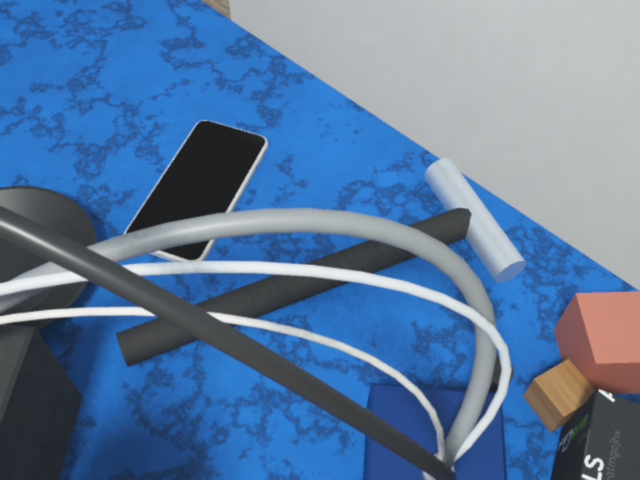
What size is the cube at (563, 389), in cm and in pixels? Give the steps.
Actual span ≈ 4.0 cm
Edge pixels: (535, 412), (582, 376)
Apparent span = √((582 − 535)² + (412 − 376)²) = 59 px
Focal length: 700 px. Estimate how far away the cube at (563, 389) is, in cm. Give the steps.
Distance = focal length × actual span ÷ apparent span = 700 × 4.0 ÷ 59 = 47.5 cm
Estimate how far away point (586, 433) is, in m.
0.398
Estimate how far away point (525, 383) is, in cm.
48.8
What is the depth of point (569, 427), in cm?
44.6
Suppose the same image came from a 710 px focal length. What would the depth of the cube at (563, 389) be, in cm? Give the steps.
Distance = focal length × actual span ÷ apparent span = 710 × 4.0 ÷ 59 = 48.1 cm
